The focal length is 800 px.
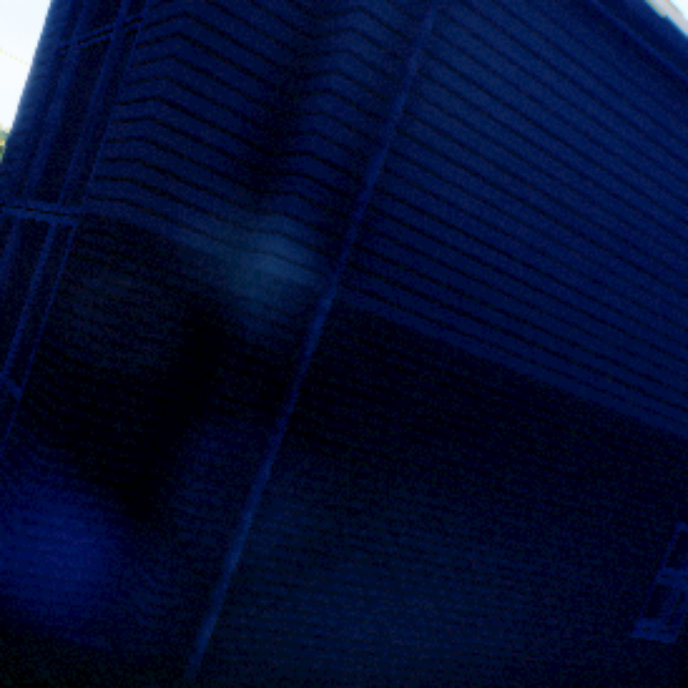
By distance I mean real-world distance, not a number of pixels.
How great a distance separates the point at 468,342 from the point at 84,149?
409cm

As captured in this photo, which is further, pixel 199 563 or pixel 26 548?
pixel 199 563

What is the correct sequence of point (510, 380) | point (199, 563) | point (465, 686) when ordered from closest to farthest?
point (199, 563)
point (510, 380)
point (465, 686)

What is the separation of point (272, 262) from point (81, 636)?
148 inches

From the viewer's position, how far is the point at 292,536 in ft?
23.9

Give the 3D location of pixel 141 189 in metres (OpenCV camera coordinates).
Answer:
(-1.61, -1.24, 6.31)

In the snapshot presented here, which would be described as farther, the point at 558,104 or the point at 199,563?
the point at 558,104

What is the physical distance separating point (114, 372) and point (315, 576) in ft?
9.08

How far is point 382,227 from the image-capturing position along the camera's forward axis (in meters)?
7.21

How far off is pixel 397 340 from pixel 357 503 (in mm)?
1574

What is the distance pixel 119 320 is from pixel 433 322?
2.97 m

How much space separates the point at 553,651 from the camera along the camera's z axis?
1014 centimetres

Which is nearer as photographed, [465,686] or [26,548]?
[26,548]

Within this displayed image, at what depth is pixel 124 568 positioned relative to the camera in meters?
6.87

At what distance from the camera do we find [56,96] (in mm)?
8252

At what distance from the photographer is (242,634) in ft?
23.5

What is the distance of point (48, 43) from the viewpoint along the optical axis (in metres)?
9.03

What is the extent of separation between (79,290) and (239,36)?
2418 mm

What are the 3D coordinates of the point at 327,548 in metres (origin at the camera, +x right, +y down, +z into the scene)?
(-0.17, 1.93, 7.58)

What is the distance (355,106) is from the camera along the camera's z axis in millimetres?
6780

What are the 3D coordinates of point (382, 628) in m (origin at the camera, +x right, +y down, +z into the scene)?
(0.37, 2.90, 8.27)

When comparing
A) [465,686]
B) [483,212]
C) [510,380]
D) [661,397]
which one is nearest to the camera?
[483,212]

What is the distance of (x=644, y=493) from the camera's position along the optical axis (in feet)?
34.5
